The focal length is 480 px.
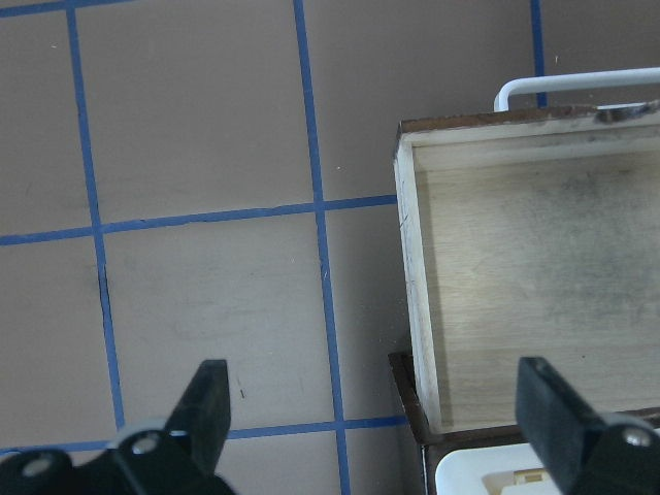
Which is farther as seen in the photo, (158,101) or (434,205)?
(158,101)

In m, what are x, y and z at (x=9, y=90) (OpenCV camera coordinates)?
(-0.347, -0.165, 0.507)

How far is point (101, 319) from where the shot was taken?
0.516 metres

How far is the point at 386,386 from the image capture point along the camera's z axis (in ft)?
1.675

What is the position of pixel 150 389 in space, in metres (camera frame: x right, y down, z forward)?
(-0.202, 0.154, 0.518)

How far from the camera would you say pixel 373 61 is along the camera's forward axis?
1.629ft

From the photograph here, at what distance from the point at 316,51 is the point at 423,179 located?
7.76 inches

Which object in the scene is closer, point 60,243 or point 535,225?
point 535,225

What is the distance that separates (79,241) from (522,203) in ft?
1.454

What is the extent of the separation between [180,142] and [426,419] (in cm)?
36.4

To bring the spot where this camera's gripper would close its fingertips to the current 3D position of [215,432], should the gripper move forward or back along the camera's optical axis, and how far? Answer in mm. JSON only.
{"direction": "back", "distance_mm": 31}

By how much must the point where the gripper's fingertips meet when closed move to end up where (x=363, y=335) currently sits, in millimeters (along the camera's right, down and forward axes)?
(15, 56, 350)

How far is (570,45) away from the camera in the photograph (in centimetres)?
49.1

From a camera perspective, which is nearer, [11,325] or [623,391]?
[623,391]

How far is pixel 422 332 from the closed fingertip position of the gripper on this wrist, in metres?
0.195

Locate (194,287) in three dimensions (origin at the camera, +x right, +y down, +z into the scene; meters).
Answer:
(-0.153, 0.044, 0.512)

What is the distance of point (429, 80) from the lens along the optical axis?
0.496 meters

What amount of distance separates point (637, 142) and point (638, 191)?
4.2 centimetres

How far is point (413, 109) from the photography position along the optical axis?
498 millimetres

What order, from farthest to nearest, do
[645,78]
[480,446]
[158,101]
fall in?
[158,101] → [645,78] → [480,446]

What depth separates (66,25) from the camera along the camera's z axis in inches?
19.76

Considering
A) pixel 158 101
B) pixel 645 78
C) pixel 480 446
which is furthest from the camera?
pixel 158 101

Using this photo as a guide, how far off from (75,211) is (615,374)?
20.94 inches

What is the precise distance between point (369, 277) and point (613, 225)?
0.748 ft

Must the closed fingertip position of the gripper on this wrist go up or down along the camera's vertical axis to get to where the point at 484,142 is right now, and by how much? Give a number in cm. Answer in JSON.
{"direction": "up", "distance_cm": 11.6}

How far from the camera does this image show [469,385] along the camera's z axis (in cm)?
38.0

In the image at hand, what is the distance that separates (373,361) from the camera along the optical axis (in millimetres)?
510
